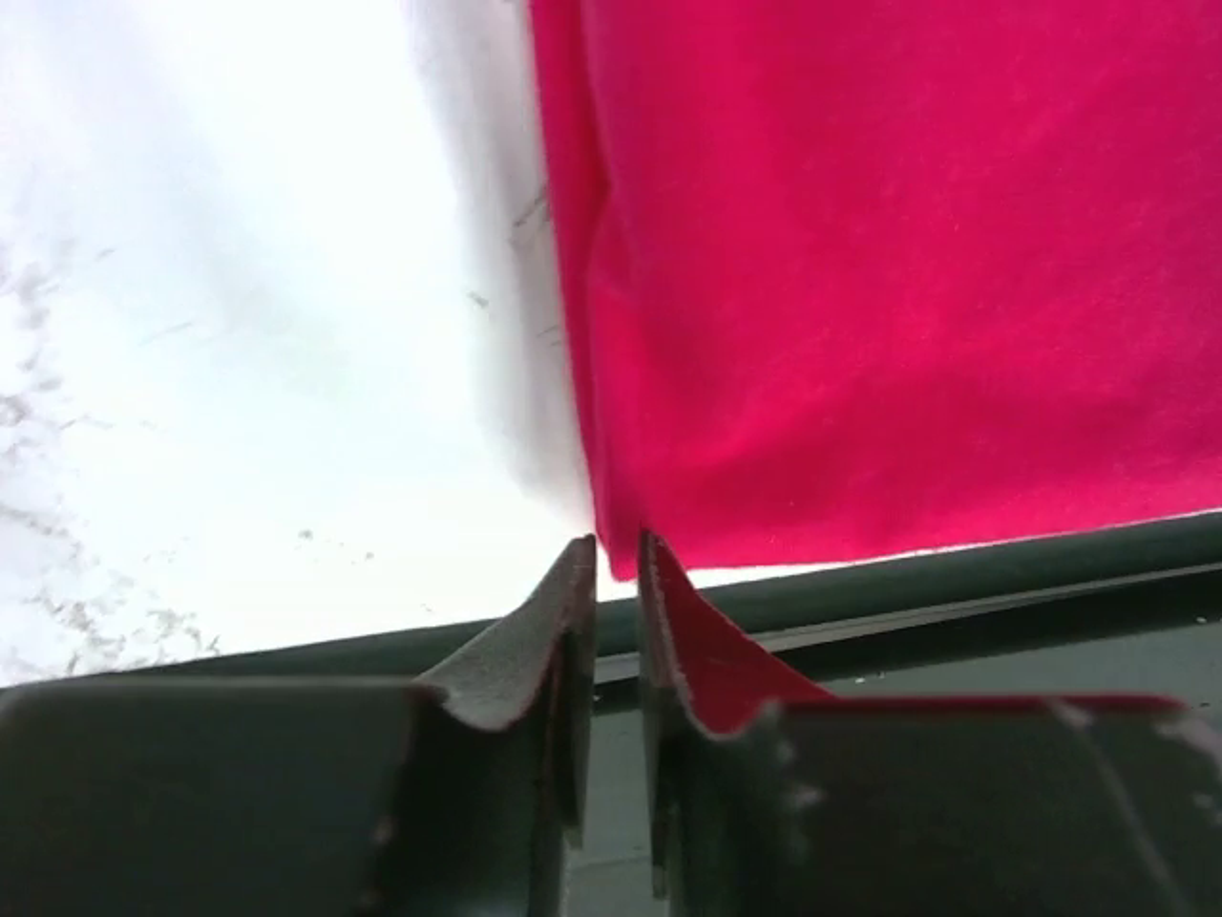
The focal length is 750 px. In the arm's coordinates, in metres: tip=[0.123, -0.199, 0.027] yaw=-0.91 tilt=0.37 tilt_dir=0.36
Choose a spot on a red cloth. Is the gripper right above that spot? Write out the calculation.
Red cloth: pixel (892, 249)
Going straight down, the gripper lands at: (606, 516)
Error right in the picture ≈ 0.057 m
Error up in the picture ≈ 0.055 m
Picture right, in the arm's axes = (cos(yaw), sin(yaw)) = (cos(-0.91), sin(-0.91)) = (0.614, -0.790)
Picture up, in the arm's axes = (-sin(yaw), cos(yaw)) = (0.790, 0.614)
Move = error right * picture right + error up * picture up = 0.057 * (0.614, -0.790) + 0.055 * (0.790, 0.614) = (0.078, -0.011) m
New position = tip + move = (0.123, -0.199) + (0.078, -0.011) = (0.201, -0.210) m
Length of the move = sqrt(0.078^2 + (-0.011)^2) = 0.079 m
Lined up (within 0.02 m)? 0.079 >= 0.02, so no
